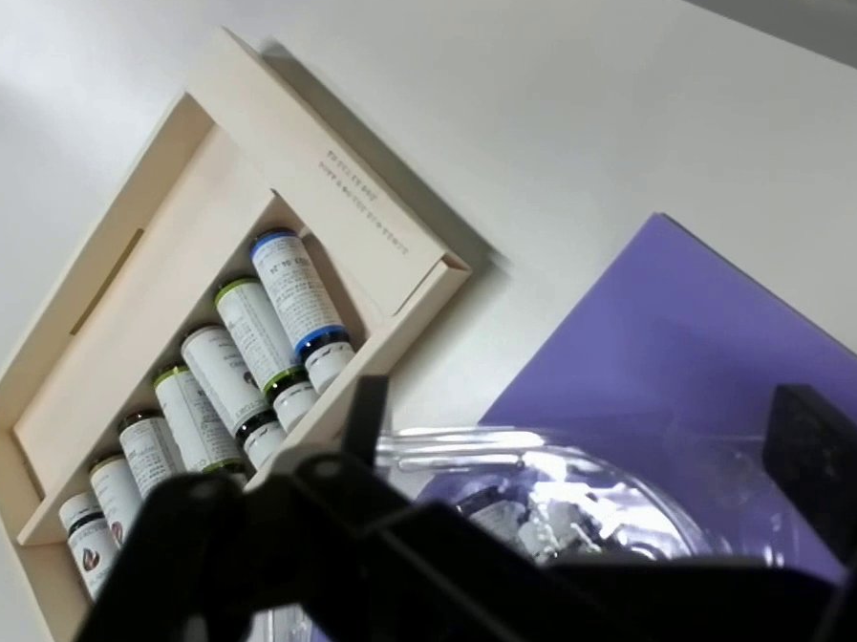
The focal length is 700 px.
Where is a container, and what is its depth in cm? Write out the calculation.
Location: (310, 318)
Edges: (279, 319), (328, 295)
Span in the image = sqrt((328 - 279)^2 + (319 - 295)^2) = 55 px
Real span ≈ 2.3 cm
Distance from the camera = focal length * real span / span in the image = 700 * 2.3 / 55 = 29.3 cm
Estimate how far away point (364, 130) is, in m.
0.33
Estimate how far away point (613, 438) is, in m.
0.25
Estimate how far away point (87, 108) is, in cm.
43.5
